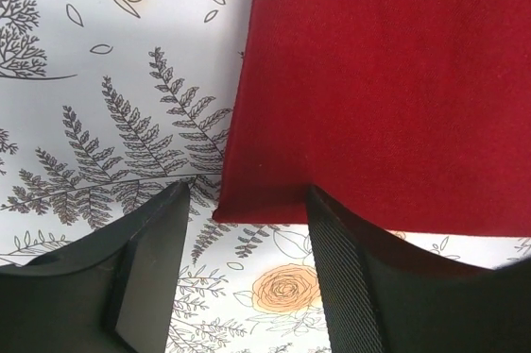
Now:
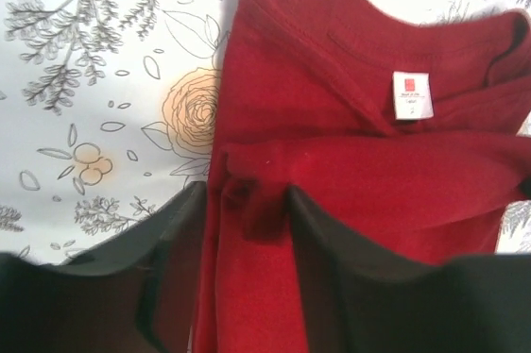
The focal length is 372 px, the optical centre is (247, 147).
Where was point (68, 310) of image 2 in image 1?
on the gripper
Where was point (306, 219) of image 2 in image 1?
on the gripper
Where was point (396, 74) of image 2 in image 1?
out of view
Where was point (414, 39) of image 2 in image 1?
out of view
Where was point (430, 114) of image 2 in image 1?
out of view
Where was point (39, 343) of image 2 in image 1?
on the gripper
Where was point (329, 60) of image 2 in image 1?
out of view
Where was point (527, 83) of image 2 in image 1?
out of view
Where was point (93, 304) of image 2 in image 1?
on the gripper
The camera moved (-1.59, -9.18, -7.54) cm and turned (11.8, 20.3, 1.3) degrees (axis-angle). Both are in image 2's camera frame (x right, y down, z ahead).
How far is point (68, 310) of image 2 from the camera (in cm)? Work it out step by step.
Same point in image 1: it moves with the camera, so can't triangulate
Estimated depth ≈ 4.5 cm
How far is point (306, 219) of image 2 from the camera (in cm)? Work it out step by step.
Same point in image 1: it moves with the camera, so can't triangulate
Estimated depth ≈ 10.3 cm
